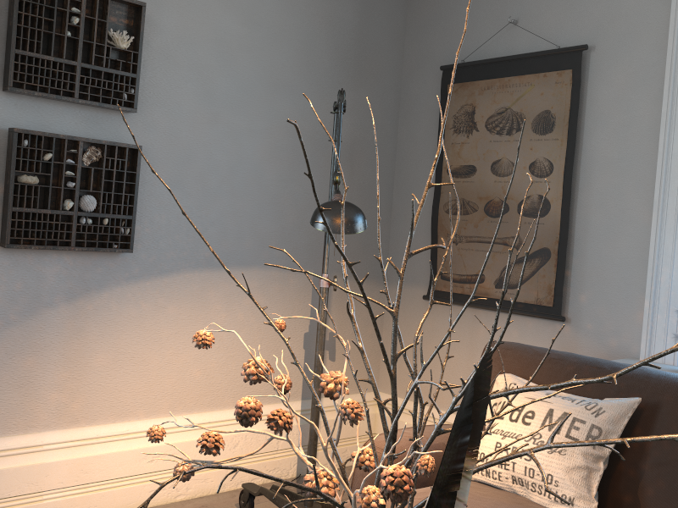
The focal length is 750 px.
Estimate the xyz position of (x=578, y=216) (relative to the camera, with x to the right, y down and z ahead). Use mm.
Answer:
(987, -156, 3068)

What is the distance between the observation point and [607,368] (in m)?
2.33

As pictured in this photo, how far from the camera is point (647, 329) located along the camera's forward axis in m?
2.79

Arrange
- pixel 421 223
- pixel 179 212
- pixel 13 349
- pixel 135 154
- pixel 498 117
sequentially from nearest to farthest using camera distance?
1. pixel 13 349
2. pixel 135 154
3. pixel 179 212
4. pixel 498 117
5. pixel 421 223

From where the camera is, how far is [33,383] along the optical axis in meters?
2.78

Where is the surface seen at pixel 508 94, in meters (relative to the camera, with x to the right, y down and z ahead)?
(0.75, -0.71, 3.31)

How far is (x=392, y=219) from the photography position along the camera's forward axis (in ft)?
12.8

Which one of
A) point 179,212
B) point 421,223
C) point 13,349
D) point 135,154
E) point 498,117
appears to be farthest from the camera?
point 421,223

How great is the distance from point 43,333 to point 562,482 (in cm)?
188

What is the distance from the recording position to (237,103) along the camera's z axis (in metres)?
3.25

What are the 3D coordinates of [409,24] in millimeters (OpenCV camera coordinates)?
(363, -1175, 3851)

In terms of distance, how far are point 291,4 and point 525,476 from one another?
2278mm

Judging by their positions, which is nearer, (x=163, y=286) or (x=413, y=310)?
(x=163, y=286)

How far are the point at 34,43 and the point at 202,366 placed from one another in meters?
1.43

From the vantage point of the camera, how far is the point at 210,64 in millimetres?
3154

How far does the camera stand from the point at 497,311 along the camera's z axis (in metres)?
0.85

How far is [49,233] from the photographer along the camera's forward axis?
2749 millimetres

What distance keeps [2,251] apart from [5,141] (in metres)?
0.38

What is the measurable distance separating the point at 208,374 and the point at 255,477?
54cm

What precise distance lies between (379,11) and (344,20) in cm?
24

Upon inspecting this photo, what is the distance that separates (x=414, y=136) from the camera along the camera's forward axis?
3798mm

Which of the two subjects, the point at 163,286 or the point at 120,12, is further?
the point at 163,286

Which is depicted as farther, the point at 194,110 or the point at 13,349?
the point at 194,110
